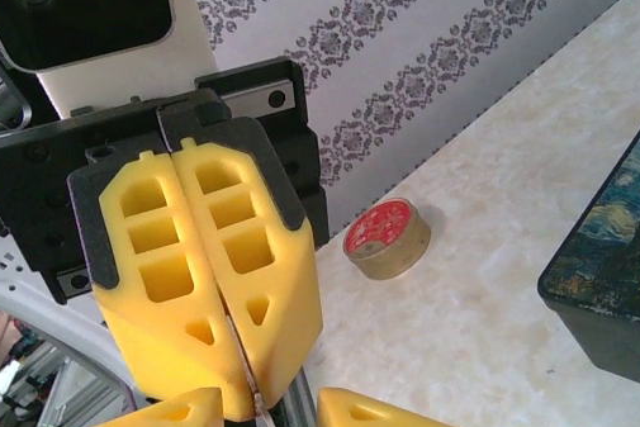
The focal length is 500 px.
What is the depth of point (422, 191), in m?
0.659
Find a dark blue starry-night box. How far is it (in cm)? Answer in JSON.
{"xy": [622, 270], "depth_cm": 29.2}
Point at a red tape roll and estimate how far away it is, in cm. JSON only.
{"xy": [388, 238], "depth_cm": 56.4}
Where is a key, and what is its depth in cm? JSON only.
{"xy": [262, 412], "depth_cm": 9.9}
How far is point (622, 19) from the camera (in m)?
0.619
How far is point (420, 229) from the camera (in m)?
0.570
